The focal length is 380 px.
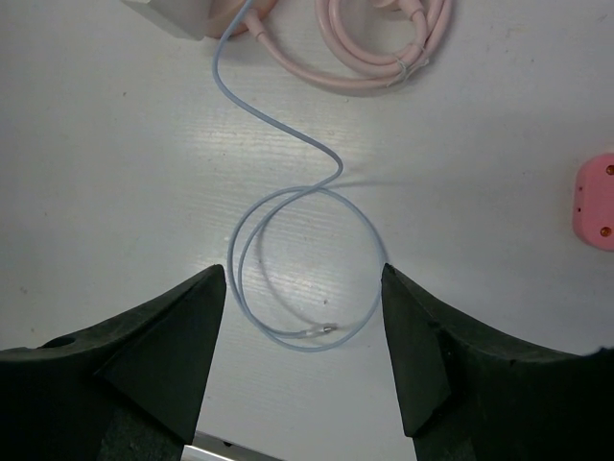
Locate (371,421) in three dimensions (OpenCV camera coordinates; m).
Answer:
(0.043, 0.144, 0.281)

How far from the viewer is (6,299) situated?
1.247ft

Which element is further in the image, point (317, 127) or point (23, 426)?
point (317, 127)

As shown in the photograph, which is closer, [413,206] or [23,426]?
[23,426]

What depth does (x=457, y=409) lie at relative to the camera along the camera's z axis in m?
0.069

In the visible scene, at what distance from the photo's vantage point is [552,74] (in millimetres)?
234

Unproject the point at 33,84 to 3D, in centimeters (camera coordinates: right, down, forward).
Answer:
(-26.6, -13.6, 35.2)

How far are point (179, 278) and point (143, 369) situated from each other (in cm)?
25.1

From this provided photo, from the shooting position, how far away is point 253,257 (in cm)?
29.9

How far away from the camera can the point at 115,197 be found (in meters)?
0.333

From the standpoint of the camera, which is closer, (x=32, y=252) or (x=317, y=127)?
(x=317, y=127)

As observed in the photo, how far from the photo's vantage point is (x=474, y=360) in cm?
6.2

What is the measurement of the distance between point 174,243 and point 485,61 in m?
0.272

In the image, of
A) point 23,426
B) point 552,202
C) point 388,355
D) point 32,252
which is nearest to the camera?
point 23,426

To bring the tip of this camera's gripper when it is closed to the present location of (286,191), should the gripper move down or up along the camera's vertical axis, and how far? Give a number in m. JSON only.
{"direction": "up", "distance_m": 0.047}

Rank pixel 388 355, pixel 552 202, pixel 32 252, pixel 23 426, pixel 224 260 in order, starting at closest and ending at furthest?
pixel 23 426, pixel 552 202, pixel 388 355, pixel 224 260, pixel 32 252

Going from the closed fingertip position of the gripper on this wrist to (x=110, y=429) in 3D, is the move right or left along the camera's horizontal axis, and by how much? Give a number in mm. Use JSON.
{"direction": "left", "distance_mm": 33}

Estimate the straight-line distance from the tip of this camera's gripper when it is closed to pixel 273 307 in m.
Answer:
0.157

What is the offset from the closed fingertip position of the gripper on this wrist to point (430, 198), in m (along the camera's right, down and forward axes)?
(0.085, -0.039, 0.110)

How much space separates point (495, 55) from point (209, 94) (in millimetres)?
210

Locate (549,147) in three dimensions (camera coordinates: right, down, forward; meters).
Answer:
(0.149, -0.051, 0.237)

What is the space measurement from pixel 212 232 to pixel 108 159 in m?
0.121

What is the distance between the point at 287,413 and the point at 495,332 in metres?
0.257

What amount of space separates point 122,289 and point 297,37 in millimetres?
261

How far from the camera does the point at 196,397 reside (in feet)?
0.382

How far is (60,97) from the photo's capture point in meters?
0.344

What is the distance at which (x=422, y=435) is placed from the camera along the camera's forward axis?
9.0 centimetres
